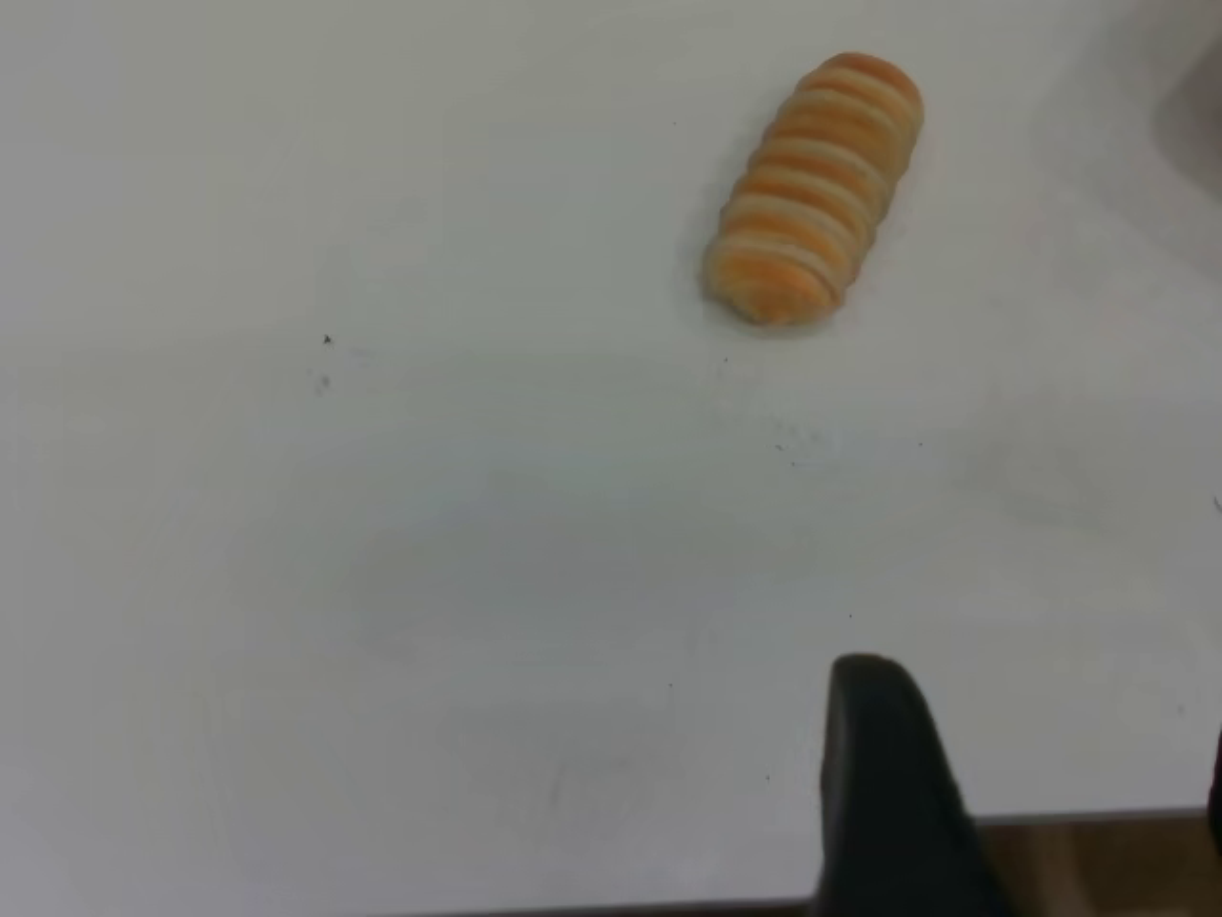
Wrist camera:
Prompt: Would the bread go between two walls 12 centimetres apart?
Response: yes

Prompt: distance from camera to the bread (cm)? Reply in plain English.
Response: Estimated at 49.6 centimetres.

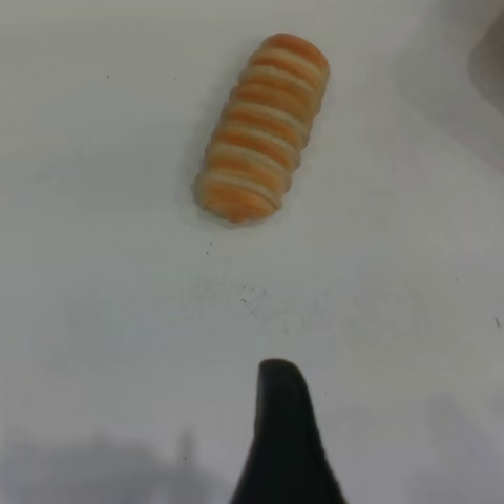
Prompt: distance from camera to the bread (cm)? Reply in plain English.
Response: Estimated at 44.1 centimetres.

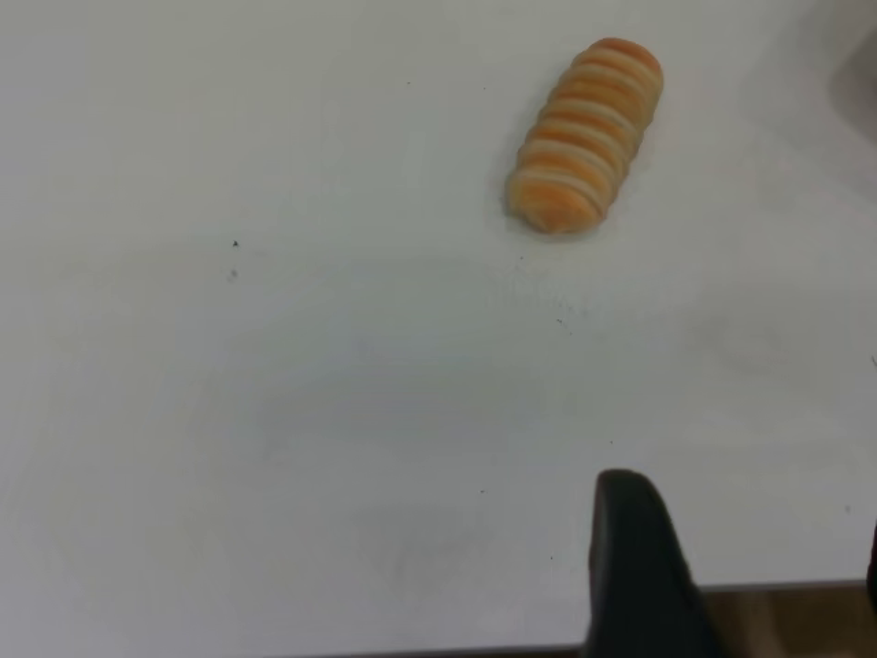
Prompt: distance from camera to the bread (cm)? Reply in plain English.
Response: Estimated at 49.8 centimetres.

